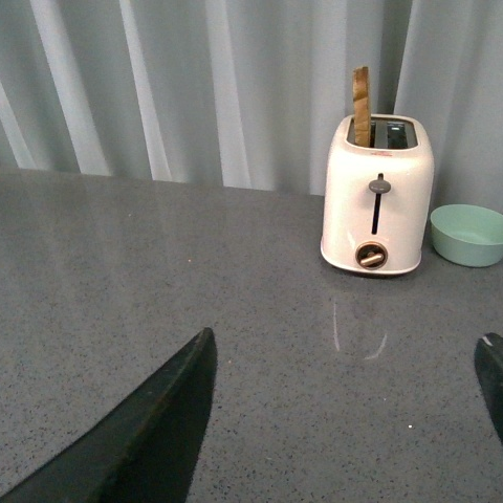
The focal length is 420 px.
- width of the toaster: 0.121 metres.
